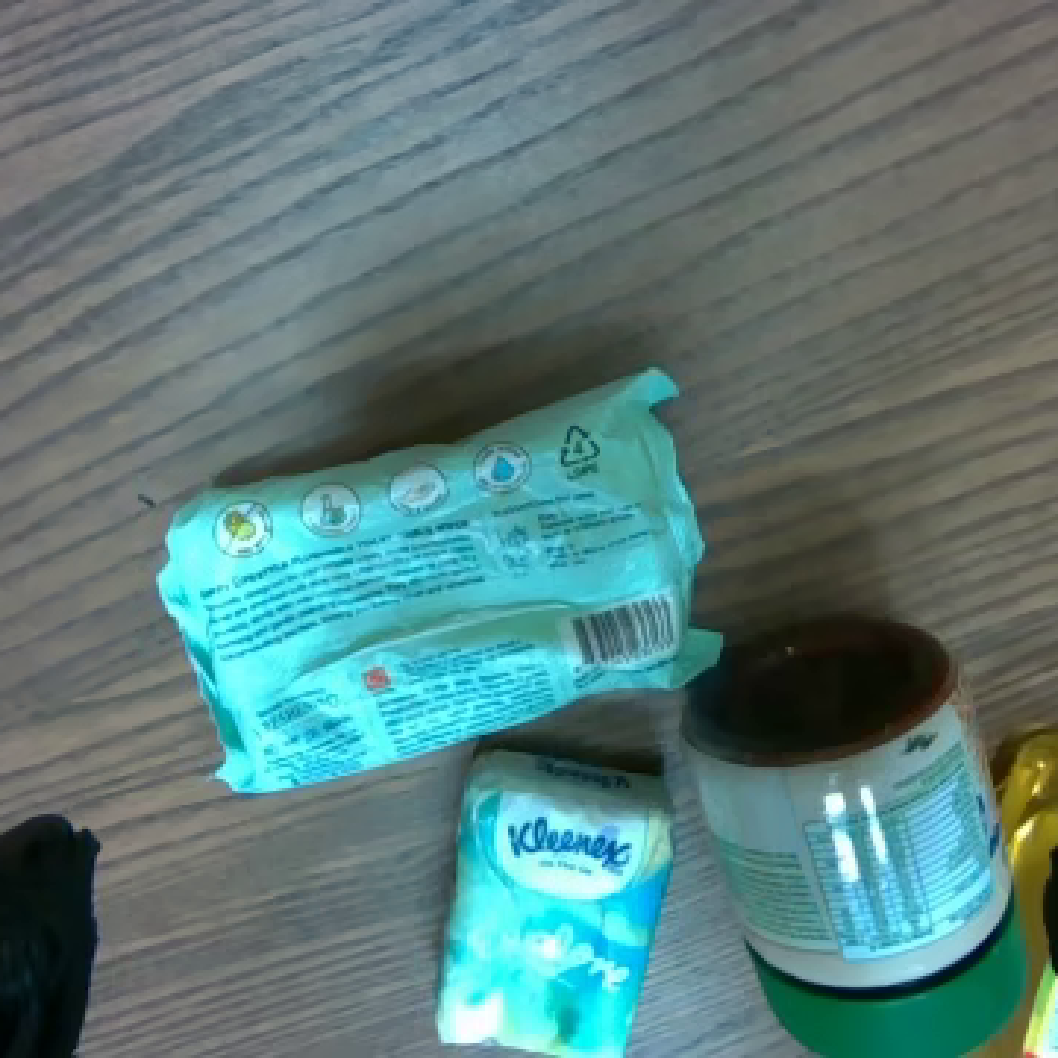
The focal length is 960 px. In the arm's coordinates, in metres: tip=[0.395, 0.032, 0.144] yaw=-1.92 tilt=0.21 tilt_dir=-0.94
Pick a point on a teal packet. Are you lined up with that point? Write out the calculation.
Teal packet: at (430, 589)
Where the gripper would land: (532, 537)
Error right in the picture: about -0.022 m
Error up in the picture: about -0.011 m
Picture right, in the arm's axes = (cos(yaw), sin(yaw)) = (cos(-1.92), sin(-1.92)) = (-0.342, -0.940)
Picture up, in the arm's axes = (-sin(yaw), cos(yaw)) = (0.940, -0.342)
Move = error right * picture right + error up * picture up = -0.022 * (-0.342, -0.940) + (-0.011) * (0.940, -0.342) = (-0.003, 0.024) m
New position = tip + move = (0.395, 0.032) + (-0.003, 0.024) = (0.392, 0.056) m
Distance to move = sqrt((-0.003)^2 + 0.024^2) = 0.024 m
Lined up (within 0.02 m)? 0.024 >= 0.02, so no
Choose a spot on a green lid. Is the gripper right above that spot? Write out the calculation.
Green lid: at (847, 1015)
Where the gripper would land: (532, 537)
Error right in the picture: about 0.067 m
Error up in the picture: about -0.100 m
Picture right, in the arm's axes = (cos(yaw), sin(yaw)) = (cos(-1.92), sin(-1.92)) = (-0.342, -0.940)
Picture up, in the arm's axes = (-sin(yaw), cos(yaw)) = (0.940, -0.342)
Move = error right * picture right + error up * picture up = 0.067 * (-0.342, -0.940) + (-0.100) * (0.940, -0.342) = (-0.117, -0.029) m
New position = tip + move = (0.395, 0.032) + (-0.117, -0.029) = (0.278, 0.003) m
Distance to move = sqrt((-0.117)^2 + (-0.029)^2) = 0.121 m
Lined up (within 0.02 m)? 0.121 >= 0.02, so no
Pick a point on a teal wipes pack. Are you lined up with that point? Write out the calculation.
Teal wipes pack: at (565, 847)
Where the gripper would land: (532, 537)
Error right in the picture: about 0.008 m
Error up in the picture: about -0.077 m
Picture right, in the arm's axes = (cos(yaw), sin(yaw)) = (cos(-1.92), sin(-1.92)) = (-0.342, -0.940)
Picture up, in the arm's axes = (-sin(yaw), cos(yaw)) = (0.940, -0.342)
Move = error right * picture right + error up * picture up = 0.008 * (-0.342, -0.940) + (-0.077) * (0.940, -0.342) = (-0.075, 0.019) m
New position = tip + move = (0.395, 0.032) + (-0.075, 0.019) = (0.320, 0.051) m
Distance to move = sqrt((-0.075)^2 + 0.019^2) = 0.077 m
Lined up (within 0.02 m)? 0.077 >= 0.02, so no
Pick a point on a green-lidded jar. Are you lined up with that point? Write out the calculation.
Green-lidded jar: at (827, 730)
Where the gripper would land: (532, 537)
Error right in the picture: about 0.061 m
Error up in the picture: about -0.035 m
Picture right, in the arm's axes = (cos(yaw), sin(yaw)) = (cos(-1.92), sin(-1.92)) = (-0.342, -0.940)
Picture up, in the arm's axes = (-sin(yaw), cos(yaw)) = (0.940, -0.342)
Move = error right * picture right + error up * picture up = 0.061 * (-0.342, -0.940) + (-0.035) * (0.940, -0.342) = (-0.054, -0.045) m
New position = tip + move = (0.395, 0.032) + (-0.054, -0.045) = (0.341, -0.013) m
Distance to move = sqrt((-0.054)^2 + (-0.045)^2) = 0.070 m
Lined up (within 0.02 m)? 0.070 >= 0.02, so no
